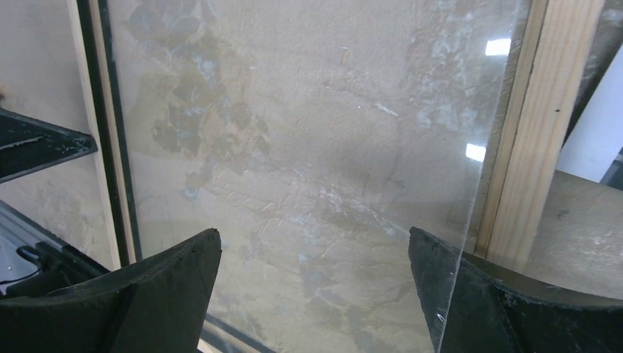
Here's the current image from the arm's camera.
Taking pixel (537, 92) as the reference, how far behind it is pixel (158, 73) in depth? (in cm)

13.0

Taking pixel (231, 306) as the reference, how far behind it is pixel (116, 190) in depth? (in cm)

4.1

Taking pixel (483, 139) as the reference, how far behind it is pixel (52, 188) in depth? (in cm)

27.2

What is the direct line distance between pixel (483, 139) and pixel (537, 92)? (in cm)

3.1

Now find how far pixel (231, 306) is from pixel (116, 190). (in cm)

16.3

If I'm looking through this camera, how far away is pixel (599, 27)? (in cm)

11.3

